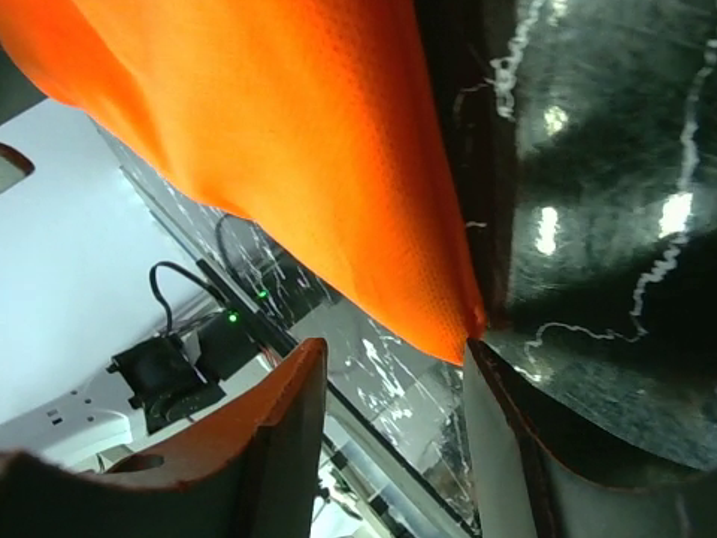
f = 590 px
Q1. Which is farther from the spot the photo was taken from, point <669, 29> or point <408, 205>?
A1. Point <408, 205>.

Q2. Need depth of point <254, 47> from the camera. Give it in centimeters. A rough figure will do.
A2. 10 centimeters.

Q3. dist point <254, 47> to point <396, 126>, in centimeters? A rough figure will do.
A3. 3 centimeters.

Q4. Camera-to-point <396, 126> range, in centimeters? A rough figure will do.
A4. 10 centimeters.

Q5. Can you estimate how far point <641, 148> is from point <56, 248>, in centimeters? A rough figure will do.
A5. 86 centimeters.

